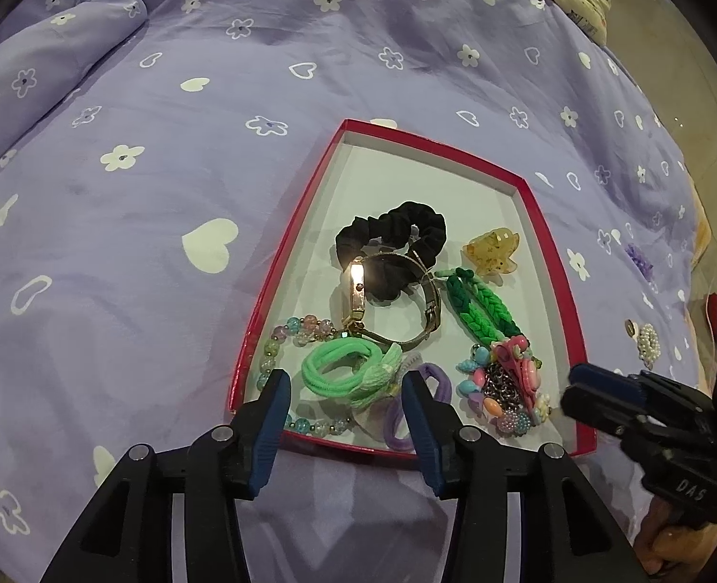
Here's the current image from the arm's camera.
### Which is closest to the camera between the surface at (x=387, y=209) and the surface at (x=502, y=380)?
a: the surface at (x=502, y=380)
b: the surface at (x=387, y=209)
a

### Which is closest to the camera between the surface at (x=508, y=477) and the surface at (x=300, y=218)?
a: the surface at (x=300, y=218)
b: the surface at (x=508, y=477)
b

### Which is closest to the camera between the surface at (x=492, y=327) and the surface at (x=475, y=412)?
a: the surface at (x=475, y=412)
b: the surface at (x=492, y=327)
a

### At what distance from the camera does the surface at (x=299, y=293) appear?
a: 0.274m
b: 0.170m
b

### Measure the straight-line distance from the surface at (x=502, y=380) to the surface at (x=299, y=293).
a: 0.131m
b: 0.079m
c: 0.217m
a

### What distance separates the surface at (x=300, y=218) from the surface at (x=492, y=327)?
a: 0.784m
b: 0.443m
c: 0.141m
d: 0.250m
c

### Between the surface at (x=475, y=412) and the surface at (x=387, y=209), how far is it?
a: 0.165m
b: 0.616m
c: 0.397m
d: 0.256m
a

